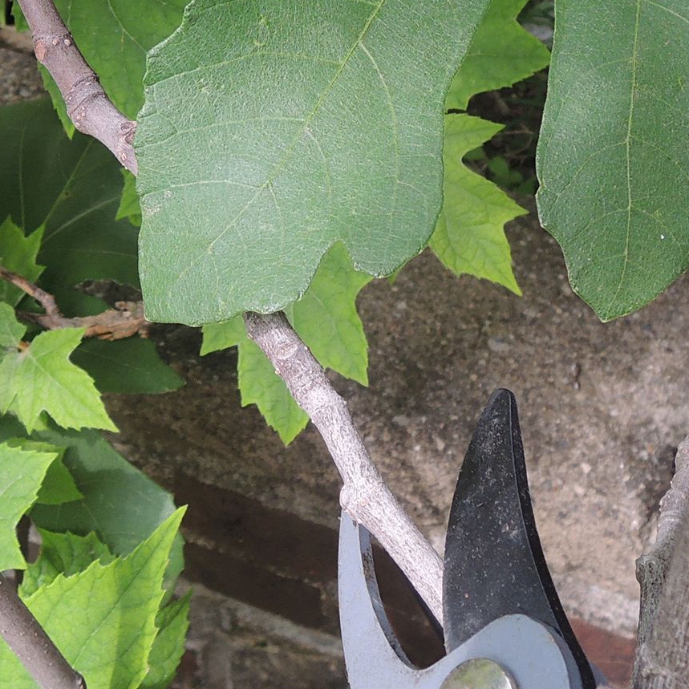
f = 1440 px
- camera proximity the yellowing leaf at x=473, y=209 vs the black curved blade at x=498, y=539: black curved blade
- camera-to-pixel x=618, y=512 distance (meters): 0.41
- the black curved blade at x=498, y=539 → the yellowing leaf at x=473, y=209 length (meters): 0.16
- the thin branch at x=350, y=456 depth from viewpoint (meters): 0.25
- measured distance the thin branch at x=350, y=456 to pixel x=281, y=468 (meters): 0.21
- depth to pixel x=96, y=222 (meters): 0.47
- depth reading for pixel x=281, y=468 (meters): 0.46
